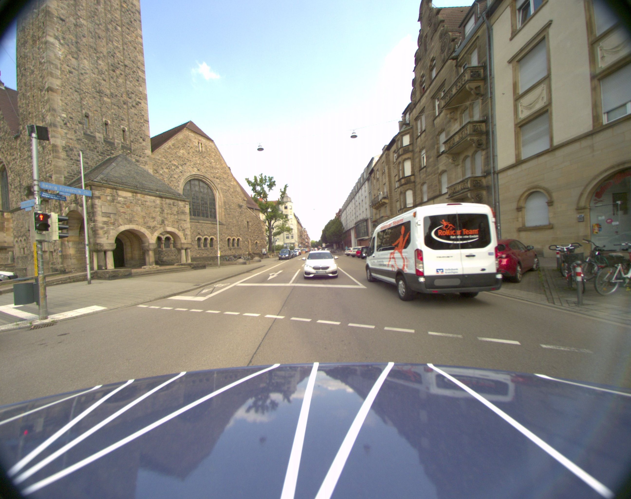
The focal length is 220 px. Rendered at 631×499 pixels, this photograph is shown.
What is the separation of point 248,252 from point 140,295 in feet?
95.6

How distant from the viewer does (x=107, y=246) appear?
15.6 m

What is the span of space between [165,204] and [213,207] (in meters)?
14.4

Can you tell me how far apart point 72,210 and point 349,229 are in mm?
67519

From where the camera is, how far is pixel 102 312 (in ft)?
25.1

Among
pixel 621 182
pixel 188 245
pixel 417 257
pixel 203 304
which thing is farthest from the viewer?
pixel 188 245

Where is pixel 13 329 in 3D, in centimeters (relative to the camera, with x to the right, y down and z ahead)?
(-854, 218, 625)

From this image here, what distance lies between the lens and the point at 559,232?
1060 cm

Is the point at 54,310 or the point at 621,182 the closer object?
the point at 54,310

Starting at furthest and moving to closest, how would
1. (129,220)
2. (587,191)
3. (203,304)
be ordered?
(129,220) > (587,191) > (203,304)

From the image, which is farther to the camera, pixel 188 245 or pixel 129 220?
pixel 188 245

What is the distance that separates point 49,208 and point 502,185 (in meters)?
33.3

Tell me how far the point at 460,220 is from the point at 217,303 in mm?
7701

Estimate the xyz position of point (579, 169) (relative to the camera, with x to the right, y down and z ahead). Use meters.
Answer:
(11.47, -3.57, 9.68)

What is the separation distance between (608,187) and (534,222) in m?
3.25

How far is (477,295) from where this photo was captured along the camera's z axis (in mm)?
4218

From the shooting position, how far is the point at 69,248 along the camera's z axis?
17.7 m

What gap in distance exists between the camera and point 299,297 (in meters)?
7.90

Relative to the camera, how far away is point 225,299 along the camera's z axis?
27.7 ft

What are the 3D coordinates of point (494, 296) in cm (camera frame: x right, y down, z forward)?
(342, 85, 425)

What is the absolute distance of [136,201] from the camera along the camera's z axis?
685 inches

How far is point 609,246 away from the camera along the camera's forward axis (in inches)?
384
